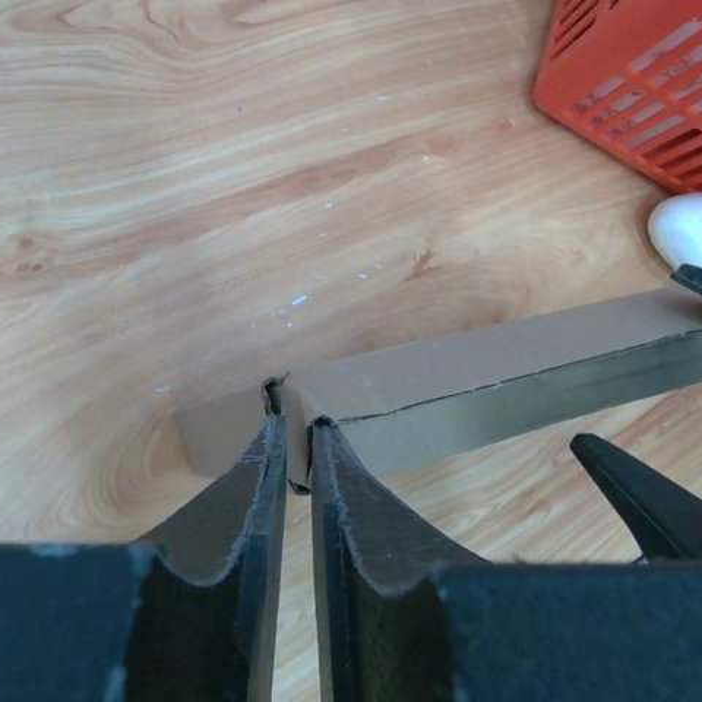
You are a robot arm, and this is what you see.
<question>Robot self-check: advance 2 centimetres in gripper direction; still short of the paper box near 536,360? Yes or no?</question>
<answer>Yes</answer>
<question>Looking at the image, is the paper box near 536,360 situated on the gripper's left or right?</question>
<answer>From what I can see, right.</answer>
